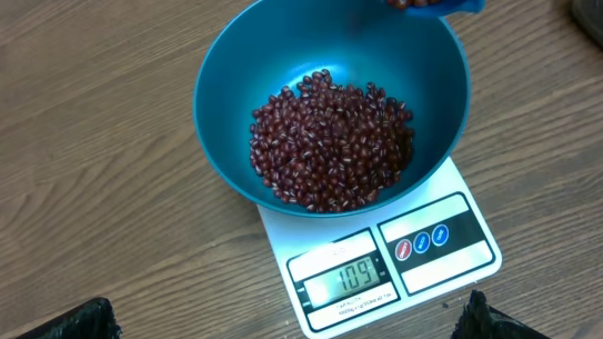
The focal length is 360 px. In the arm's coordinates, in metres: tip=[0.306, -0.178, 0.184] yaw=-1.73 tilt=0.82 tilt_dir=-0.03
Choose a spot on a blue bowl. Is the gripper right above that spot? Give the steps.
Blue bowl: at (303, 31)
Where the gripper would land: (325, 324)
Offset right in the picture ~ -0.008 m
Offset up in the picture ~ 0.208 m
Picture right, in the arm's axes = (cos(yaw), sin(yaw)) = (cos(-1.73), sin(-1.73)) = (-0.159, -0.987)
Picture up, in the arm's axes = (-sin(yaw), cos(yaw)) = (0.987, -0.159)
Move = offset right * picture right + offset up * picture up = -0.008 * (-0.159, -0.987) + 0.208 * (0.987, -0.159) = (0.207, -0.025) m
New position = tip + move = (0.306, -0.178) + (0.207, -0.025) = (0.513, -0.203) m
Distance to move = sqrt(0.207**2 + (-0.025)**2) = 0.209 m
Lined up (within 0.02 m)? 0.209 >= 0.02, so no
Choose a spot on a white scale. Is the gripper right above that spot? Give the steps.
White scale: at (370, 262)
Where the gripper would land: (325, 324)
Offset right in the picture ~ 0.034 m
Offset up in the picture ~ 0.042 m
Picture right, in the arm's axes = (cos(yaw), sin(yaw)) = (cos(-1.73), sin(-1.73)) = (-0.159, -0.987)
Picture up, in the arm's axes = (-sin(yaw), cos(yaw)) = (0.987, -0.159)
Move = offset right * picture right + offset up * picture up = 0.034 * (-0.159, -0.987) + 0.042 * (0.987, -0.159) = (0.036, -0.040) m
New position = tip + move = (0.306, -0.178) + (0.036, -0.040) = (0.342, -0.218) m
Distance to move = sqrt(0.036**2 + (-0.040)**2) = 0.054 m
Lined up (within 0.02 m)? 0.054 >= 0.02, so no
